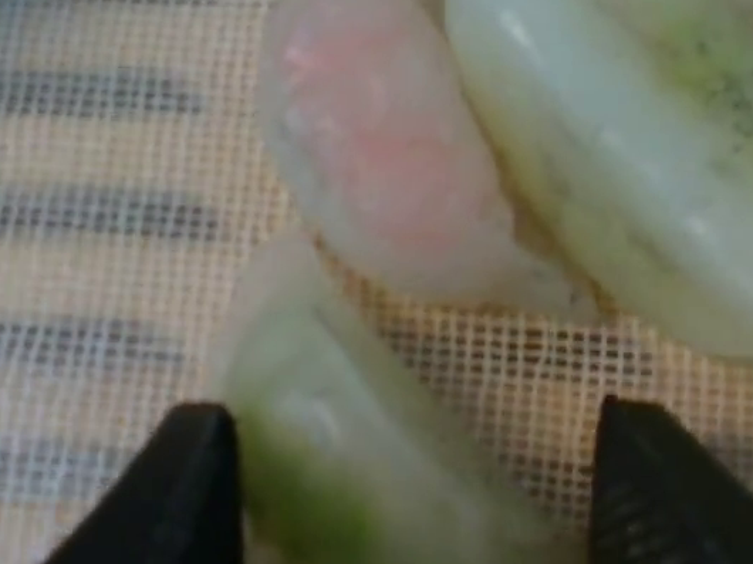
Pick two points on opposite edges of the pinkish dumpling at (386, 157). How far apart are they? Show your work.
Actual span ≈ 1.8 cm
Edges: (291, 194), (477, 122)
Apparent span = sqrt((477 - 291)^2 + (194 - 122)^2) = 199 px
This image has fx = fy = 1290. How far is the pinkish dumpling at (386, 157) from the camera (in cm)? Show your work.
Depth = focal length * actual span / apparent span = 1290 * 1.8 / 199 = 11.7 cm
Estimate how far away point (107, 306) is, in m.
0.127
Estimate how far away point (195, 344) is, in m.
0.125
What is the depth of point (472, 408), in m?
0.119
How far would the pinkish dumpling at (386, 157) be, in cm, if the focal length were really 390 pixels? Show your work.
Depth = focal length * actual span / apparent span = 390 * 1.8 / 199 = 3.5 cm
